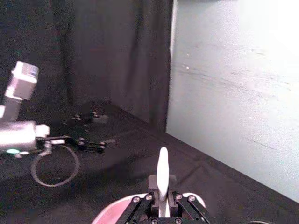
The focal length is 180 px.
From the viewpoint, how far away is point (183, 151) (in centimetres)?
54.6

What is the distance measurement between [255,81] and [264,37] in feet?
0.506

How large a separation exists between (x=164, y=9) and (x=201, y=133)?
0.603 m

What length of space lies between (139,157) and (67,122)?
8.39 inches

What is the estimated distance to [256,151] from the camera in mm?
731

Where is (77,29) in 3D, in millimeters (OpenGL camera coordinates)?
(-291, 335, -735)

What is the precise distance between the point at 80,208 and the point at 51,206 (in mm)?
56

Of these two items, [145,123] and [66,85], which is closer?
[145,123]

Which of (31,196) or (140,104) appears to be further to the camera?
(140,104)

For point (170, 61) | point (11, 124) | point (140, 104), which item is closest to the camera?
point (11, 124)

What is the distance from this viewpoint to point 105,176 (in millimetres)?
437

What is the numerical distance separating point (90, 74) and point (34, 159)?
1.546ft

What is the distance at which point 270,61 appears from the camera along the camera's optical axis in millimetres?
624

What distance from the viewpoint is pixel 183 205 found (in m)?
0.122

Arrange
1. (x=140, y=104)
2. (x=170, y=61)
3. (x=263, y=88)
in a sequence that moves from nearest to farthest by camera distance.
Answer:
(x=263, y=88) → (x=170, y=61) → (x=140, y=104)

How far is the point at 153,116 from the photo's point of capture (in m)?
1.021

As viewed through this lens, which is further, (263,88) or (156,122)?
(156,122)

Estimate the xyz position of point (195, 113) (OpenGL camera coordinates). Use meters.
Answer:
(0.227, -0.008, -0.905)

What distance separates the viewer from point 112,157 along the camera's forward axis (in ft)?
1.661

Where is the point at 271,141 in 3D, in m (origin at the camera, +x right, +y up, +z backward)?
(0.456, -0.108, -0.681)

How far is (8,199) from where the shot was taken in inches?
14.25

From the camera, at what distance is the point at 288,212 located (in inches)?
14.55

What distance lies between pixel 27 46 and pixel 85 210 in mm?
619
